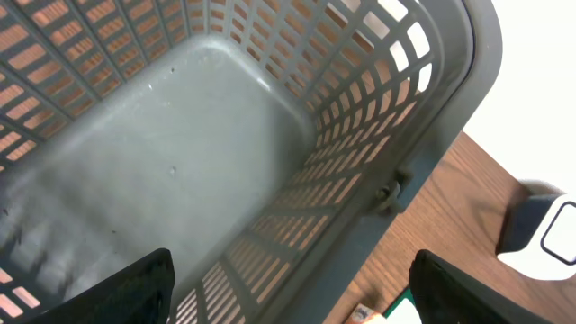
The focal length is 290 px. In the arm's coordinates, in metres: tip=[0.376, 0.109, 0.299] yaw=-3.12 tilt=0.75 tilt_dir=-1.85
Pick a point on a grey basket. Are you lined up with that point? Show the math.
Grey basket: pixel (248, 160)
Going straight down, the gripper lands at: (229, 245)
Gap right in the image ≈ 0.019 m
Gap up in the image ≈ 0.109 m
Image right, in the arm's axes = (cos(yaw), sin(yaw)) = (cos(-3.12), sin(-3.12)) = (-1.000, -0.022)
Image up, in the arm's axes = (-sin(yaw), cos(yaw)) = (0.022, -1.000)
Move = gap right × image right + gap up × image up = 0.019 × (-1.000, -0.022) + 0.109 × (0.022, -1.000) = (-0.017, -0.109) m
Target = tip + move = (0.376, 0.109) + (-0.017, -0.109) = (0.359, 0.000) m
Length of the move = √((-0.017)² + (-0.109)²) = 0.110 m
Lined up (within 0.02 m)? 0.110 ≥ 0.02, so no
